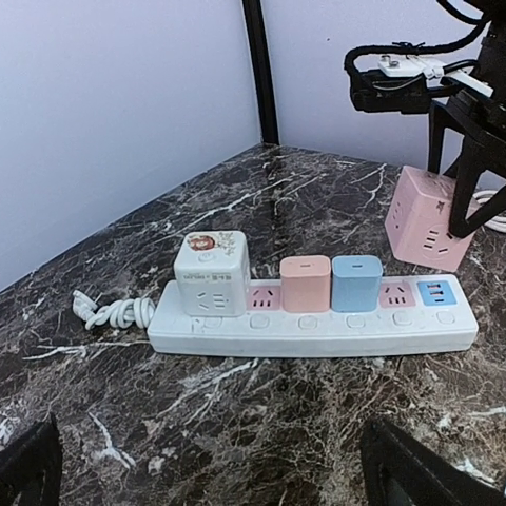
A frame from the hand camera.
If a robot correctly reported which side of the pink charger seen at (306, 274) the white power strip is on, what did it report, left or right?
Right.

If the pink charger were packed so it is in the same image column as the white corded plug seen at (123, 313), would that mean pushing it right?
No.

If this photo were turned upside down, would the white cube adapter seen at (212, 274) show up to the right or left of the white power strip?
Right.

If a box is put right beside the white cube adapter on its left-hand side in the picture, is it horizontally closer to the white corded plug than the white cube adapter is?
Yes.

